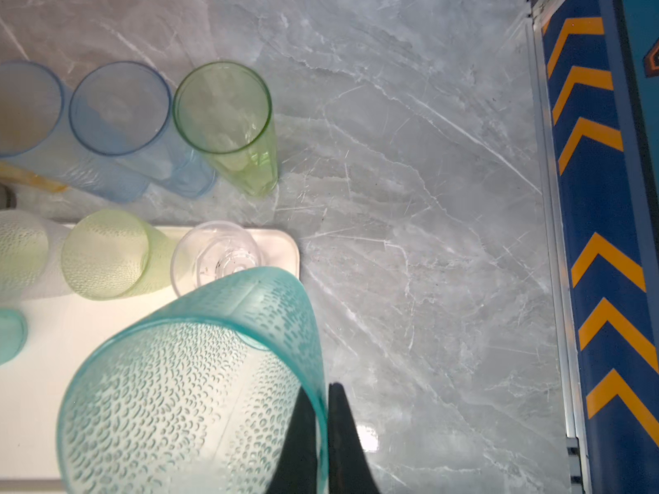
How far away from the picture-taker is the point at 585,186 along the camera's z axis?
402mm

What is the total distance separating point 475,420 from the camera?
338 mm

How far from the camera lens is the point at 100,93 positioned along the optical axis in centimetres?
23.4

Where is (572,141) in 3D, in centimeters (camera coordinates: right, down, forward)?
(37.5, -15.2, 42.6)

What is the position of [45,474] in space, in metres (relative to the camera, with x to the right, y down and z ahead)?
(-0.308, 0.230, 0.305)

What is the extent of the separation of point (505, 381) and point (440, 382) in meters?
0.082

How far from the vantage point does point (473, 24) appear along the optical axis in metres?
0.428

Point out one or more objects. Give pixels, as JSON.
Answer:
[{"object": "dimpled teal tumbler", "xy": [181, 385]}]

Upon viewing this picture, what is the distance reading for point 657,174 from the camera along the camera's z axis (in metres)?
0.318

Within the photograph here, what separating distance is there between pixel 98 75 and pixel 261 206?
19.1 cm

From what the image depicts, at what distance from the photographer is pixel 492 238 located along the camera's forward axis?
14.76 inches

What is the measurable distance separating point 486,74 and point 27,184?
2.136 ft

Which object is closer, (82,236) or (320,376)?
(320,376)

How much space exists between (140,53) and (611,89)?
65.4 cm

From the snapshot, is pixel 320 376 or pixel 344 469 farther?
pixel 320 376

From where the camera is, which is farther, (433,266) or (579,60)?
(579,60)

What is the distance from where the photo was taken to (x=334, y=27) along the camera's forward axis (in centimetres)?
41.3

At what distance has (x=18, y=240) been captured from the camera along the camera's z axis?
24.4 cm
